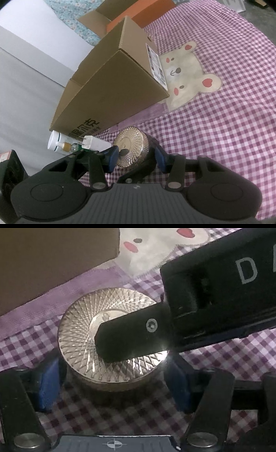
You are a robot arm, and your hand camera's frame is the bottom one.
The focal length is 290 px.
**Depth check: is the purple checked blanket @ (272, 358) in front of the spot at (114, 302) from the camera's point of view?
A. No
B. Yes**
A

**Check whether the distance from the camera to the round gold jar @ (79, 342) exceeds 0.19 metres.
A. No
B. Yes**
A

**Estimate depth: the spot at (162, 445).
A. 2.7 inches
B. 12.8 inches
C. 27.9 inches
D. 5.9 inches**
A

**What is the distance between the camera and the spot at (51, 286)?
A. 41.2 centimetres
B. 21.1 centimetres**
B

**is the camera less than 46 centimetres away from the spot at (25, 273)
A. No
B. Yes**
B

